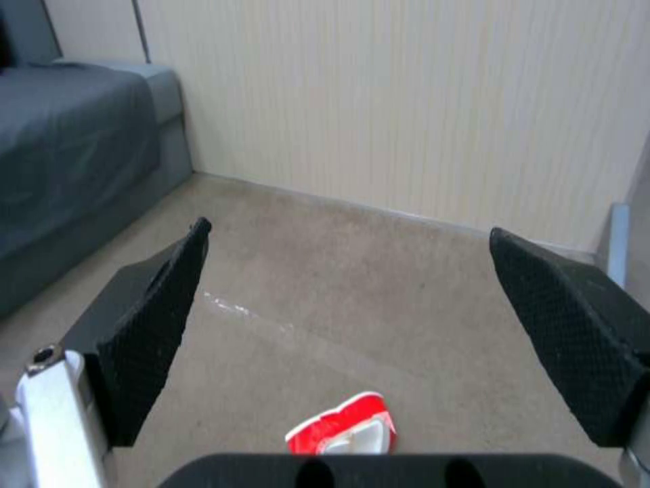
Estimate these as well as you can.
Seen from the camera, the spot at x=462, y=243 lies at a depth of 33.4 in.
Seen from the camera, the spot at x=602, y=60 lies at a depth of 25.6 in.
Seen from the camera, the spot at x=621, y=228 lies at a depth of 27.6 in.
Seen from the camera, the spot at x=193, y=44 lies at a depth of 39.8 in.
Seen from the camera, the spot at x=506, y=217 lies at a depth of 32.9 in.
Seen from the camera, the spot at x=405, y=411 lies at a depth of 21.4 in.
